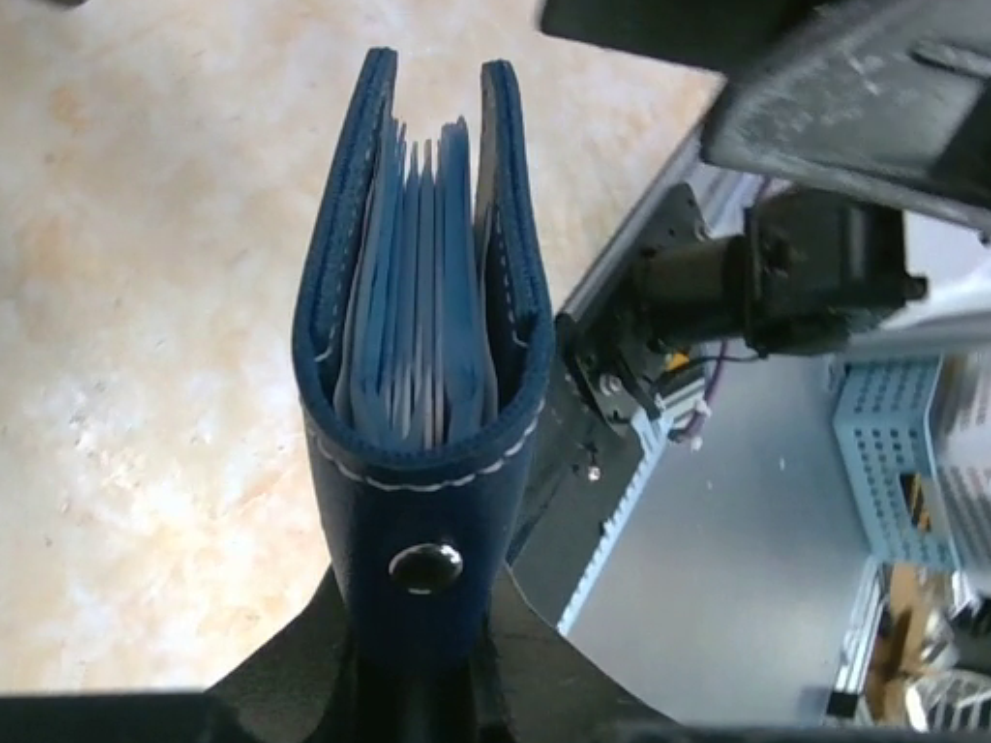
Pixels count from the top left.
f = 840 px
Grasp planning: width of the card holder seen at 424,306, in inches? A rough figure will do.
1 inch
